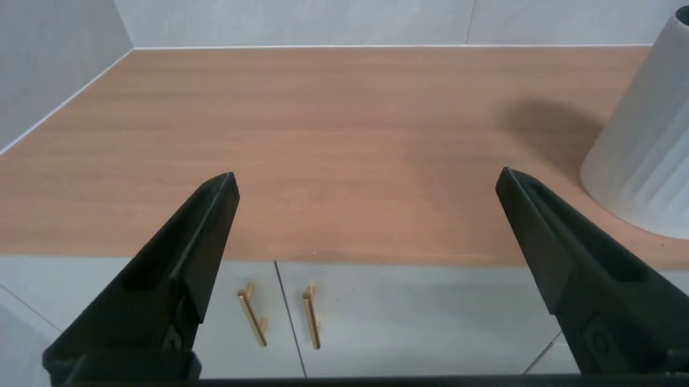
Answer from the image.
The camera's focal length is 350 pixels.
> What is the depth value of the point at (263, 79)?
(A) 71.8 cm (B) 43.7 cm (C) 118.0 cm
A
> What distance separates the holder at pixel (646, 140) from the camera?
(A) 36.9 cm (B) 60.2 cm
A
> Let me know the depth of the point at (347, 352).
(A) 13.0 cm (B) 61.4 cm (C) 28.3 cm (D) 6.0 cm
B
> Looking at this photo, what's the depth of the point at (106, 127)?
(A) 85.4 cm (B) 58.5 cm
B
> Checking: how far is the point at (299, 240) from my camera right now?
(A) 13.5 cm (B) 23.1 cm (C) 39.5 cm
C
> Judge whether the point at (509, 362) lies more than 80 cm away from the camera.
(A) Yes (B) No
B
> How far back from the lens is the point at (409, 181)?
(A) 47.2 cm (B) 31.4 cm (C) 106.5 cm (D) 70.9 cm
A
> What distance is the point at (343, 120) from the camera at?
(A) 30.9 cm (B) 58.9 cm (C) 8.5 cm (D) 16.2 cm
B
